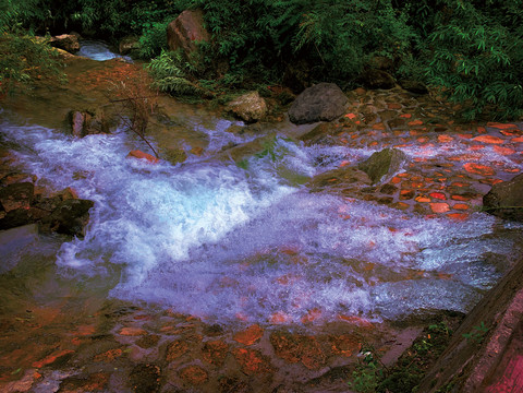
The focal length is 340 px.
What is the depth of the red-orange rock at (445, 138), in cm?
515.2
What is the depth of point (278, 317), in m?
2.744
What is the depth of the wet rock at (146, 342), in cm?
239.8
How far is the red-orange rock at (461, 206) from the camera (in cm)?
376.5
